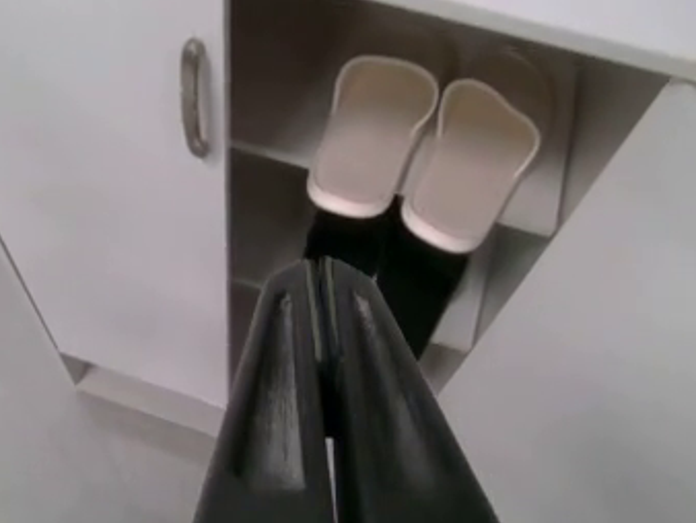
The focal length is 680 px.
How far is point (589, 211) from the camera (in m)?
0.478
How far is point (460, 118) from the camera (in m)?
0.620
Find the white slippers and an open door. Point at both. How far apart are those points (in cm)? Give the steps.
White slippers: at (416, 136), depth ≈ 62.3 cm
Open door: at (686, 381), depth ≈ 45.9 cm
Difference across the image ≈ 25.8 cm
Depth difference = 62.3 - 45.9 = 16.4 cm
Straight-line distance = sqrt(difference across the image^2 + depth difference^2) = sqrt(25.8^2 + 16.4^2) = 30.6 cm
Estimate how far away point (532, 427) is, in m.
0.651
